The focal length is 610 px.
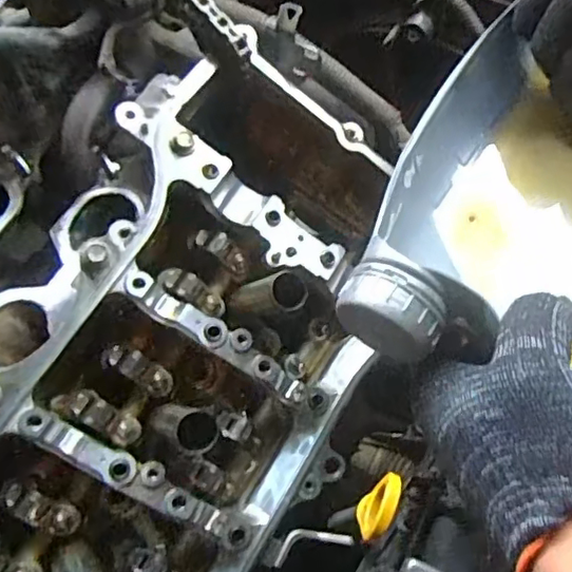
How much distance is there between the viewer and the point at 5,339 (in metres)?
0.487

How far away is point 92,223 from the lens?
515 millimetres

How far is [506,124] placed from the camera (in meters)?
0.388

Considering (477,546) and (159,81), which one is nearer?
(477,546)

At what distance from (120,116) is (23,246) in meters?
0.195

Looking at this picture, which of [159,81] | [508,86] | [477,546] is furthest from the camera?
[159,81]

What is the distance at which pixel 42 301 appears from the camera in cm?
48.9

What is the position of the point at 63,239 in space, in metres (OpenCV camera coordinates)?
(-0.163, -0.033, 0.505)

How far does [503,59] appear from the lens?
1.245 ft

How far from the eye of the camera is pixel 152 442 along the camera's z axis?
0.458 meters

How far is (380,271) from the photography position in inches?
10.90

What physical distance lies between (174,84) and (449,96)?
19.9 centimetres

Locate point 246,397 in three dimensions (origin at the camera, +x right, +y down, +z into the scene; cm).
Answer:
(-2.7, 9.3, 50.3)

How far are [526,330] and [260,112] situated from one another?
35.7 centimetres

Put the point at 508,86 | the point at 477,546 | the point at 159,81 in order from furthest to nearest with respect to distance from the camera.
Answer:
the point at 159,81, the point at 508,86, the point at 477,546

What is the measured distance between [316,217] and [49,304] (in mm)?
227

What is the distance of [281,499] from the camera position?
428mm

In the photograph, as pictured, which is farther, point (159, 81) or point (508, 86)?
point (159, 81)

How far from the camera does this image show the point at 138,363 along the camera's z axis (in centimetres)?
43.6

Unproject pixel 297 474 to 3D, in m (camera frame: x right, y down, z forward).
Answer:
(0.012, 0.137, 0.434)

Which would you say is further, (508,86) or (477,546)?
(508,86)

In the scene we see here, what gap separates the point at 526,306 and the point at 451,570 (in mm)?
157

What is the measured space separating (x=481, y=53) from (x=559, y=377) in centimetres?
23.6
